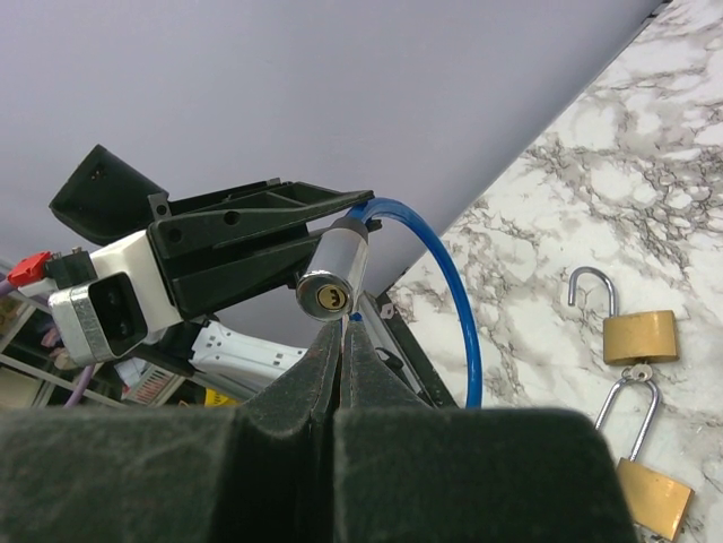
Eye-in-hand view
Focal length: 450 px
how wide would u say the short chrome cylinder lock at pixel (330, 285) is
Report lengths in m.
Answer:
0.022m
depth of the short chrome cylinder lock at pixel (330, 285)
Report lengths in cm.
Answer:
17.0cm
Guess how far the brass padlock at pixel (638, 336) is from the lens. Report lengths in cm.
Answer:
44.0cm
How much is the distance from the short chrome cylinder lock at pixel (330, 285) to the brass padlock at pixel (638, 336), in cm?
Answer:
39.8cm
